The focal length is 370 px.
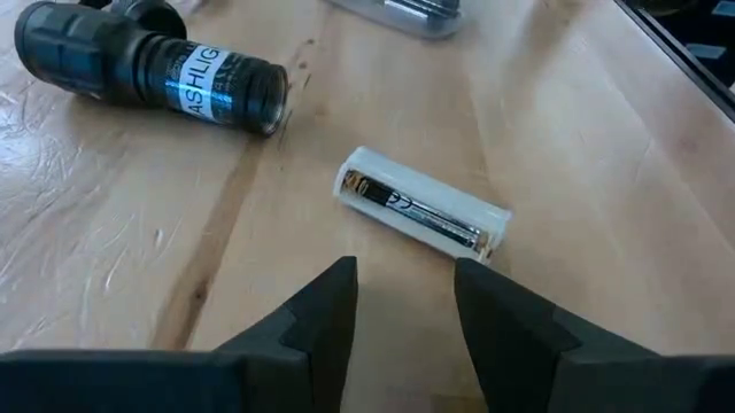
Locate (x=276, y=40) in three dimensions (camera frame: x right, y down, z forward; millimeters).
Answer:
(-52, -93, 204)

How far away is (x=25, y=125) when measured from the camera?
142 mm

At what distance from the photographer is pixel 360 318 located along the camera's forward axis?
0.105 metres

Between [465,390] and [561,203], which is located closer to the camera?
[465,390]

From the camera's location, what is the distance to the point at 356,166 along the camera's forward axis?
119mm

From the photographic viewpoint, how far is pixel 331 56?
0.198 m

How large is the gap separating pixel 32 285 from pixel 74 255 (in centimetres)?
1.2

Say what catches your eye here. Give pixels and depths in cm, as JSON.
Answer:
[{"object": "black flashlight", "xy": [151, 67], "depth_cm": 13.4}, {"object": "white battery", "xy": [423, 215], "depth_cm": 11.5}]

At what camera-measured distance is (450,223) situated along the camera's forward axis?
11.3 cm

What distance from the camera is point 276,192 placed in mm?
132

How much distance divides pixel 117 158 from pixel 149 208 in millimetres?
30

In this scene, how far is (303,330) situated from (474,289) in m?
0.044

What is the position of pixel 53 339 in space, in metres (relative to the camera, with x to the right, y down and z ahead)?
(-0.080, 0.033, 0.093)

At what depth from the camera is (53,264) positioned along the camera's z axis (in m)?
0.106

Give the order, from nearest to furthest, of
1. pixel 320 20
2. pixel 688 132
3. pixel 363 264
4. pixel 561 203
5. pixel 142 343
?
pixel 142 343
pixel 363 264
pixel 561 203
pixel 688 132
pixel 320 20

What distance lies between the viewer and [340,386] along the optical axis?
0.082 metres

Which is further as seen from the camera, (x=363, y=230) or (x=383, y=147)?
(x=383, y=147)

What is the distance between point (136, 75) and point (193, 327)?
0.316 feet
